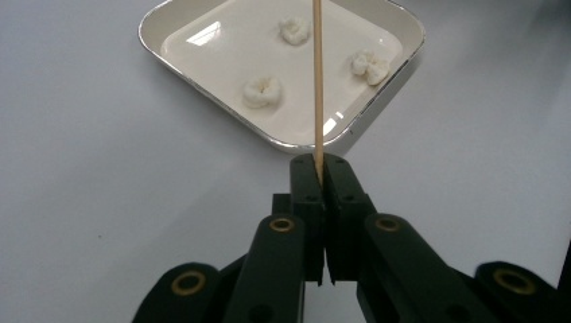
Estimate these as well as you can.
I want to know how far the point at (224,249) is from the camera. Answer in cm.
13.9 cm
Is the point at (334,201) nearer to the point the photo was taken from than the point at (174,214)? (Y/N)
Y
what depth is the point at (74,241) at
Answer in cm.
13.5 cm
So how far away from us is the point at (14,124) in this picture in cm?
16.3 cm
Say the depth of the point at (228,186). Answer in cm.
15.4 cm
Let me know the depth of the point at (406,238). Answer in cm.
6.4 cm
